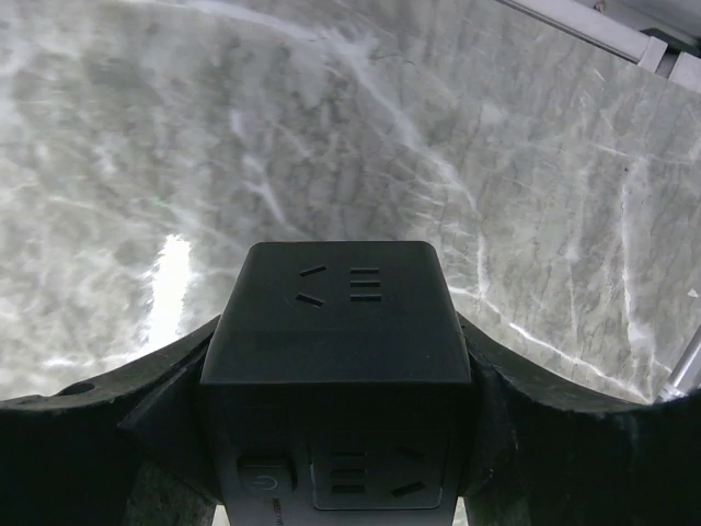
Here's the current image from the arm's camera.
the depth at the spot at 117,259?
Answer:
155 mm.
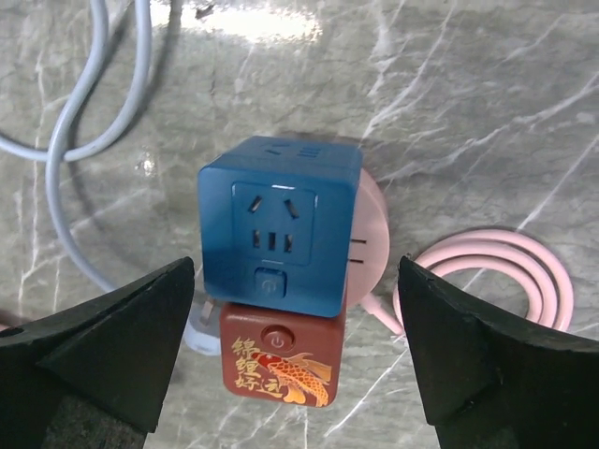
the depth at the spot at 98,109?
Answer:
224 mm.
